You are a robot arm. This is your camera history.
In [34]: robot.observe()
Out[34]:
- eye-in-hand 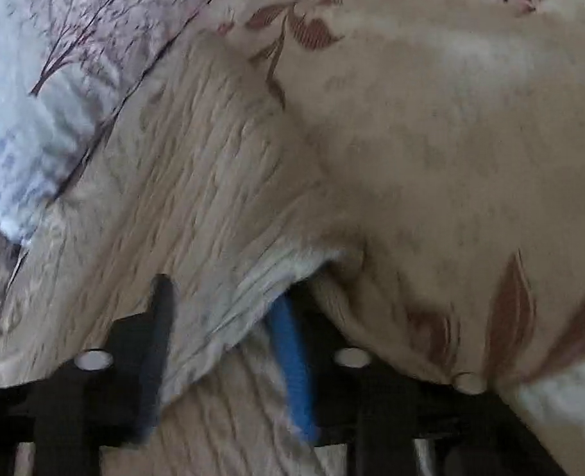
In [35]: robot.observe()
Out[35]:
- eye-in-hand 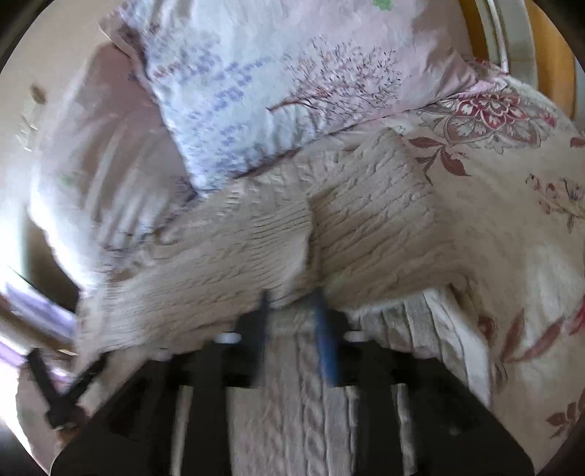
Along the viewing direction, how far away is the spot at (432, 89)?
In camera coordinates, the spot at (432, 89) has a depth of 16.5 centimeters.
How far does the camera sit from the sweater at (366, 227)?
The sweater at (366, 227) sits 14.4 centimeters from the camera.
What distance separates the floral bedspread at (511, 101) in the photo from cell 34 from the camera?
The floral bedspread at (511, 101) in the photo from cell 34 has a depth from the camera of 9.7 centimeters.
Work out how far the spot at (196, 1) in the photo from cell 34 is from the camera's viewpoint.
Relative to the camera, the spot at (196, 1) in the photo from cell 34 sits at a depth of 20.2 centimeters.
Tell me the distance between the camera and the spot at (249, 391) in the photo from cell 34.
The scene depth at the spot at (249, 391) in the photo from cell 34 is 12.4 centimeters.
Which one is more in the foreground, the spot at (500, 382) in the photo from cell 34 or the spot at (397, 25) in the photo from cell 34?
Of the two, the spot at (500, 382) in the photo from cell 34 and the spot at (397, 25) in the photo from cell 34, the one nearest the camera is the spot at (500, 382) in the photo from cell 34.
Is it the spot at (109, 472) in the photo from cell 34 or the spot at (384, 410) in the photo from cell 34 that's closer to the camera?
In the depth comparison of the spot at (109, 472) in the photo from cell 34 and the spot at (384, 410) in the photo from cell 34, the closer one is the spot at (384, 410) in the photo from cell 34.
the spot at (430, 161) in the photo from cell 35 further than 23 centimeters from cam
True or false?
False.
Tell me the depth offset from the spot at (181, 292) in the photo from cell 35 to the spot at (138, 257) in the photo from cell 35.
Along the optical axis, the spot at (138, 257) in the photo from cell 35 lies beyond the spot at (181, 292) in the photo from cell 35 by 10.7 centimeters.
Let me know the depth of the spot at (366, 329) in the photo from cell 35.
The spot at (366, 329) in the photo from cell 35 lies at roughly 11.3 centimeters from the camera.
